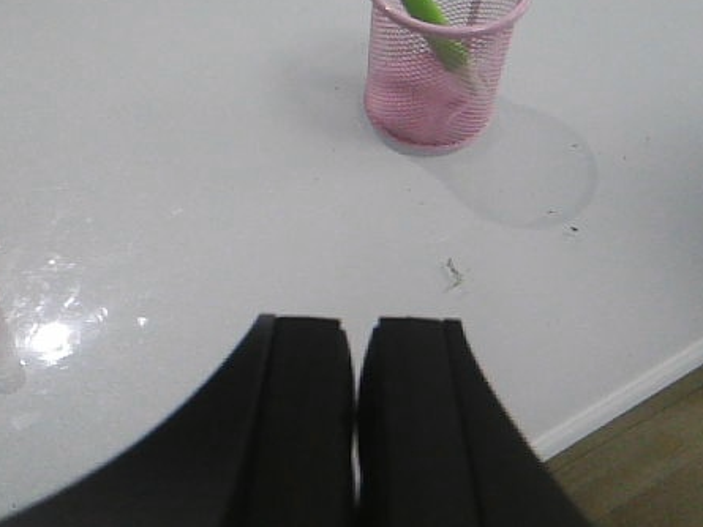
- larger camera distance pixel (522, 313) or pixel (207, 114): Pixel (207, 114)
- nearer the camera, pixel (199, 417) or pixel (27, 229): Pixel (199, 417)
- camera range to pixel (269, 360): 0.104 m
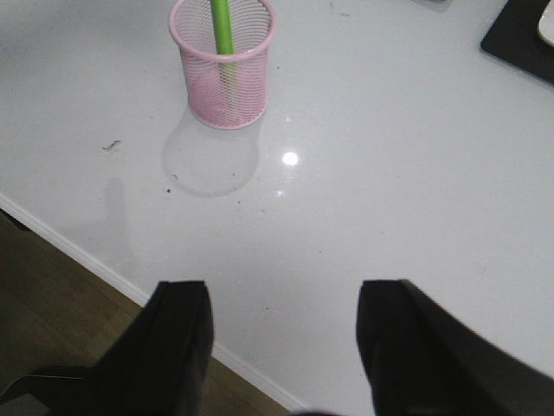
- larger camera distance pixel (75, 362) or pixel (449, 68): Pixel (75, 362)
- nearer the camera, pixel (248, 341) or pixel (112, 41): Pixel (248, 341)
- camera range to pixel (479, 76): 0.481 m
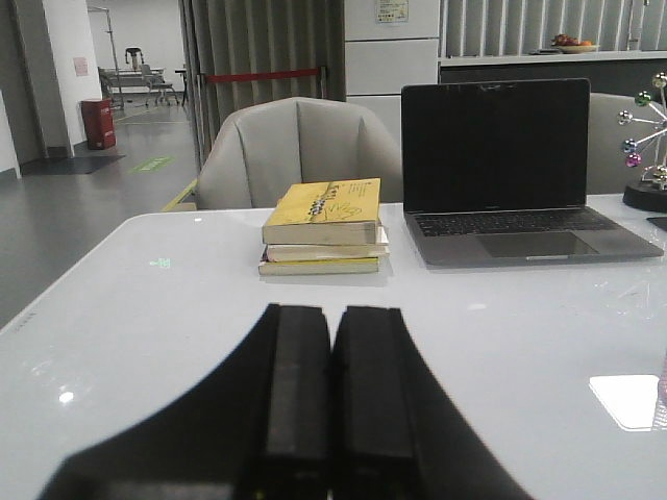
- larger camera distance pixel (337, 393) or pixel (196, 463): Pixel (337, 393)
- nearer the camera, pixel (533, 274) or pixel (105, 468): Pixel (105, 468)
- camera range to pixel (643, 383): 0.422 m
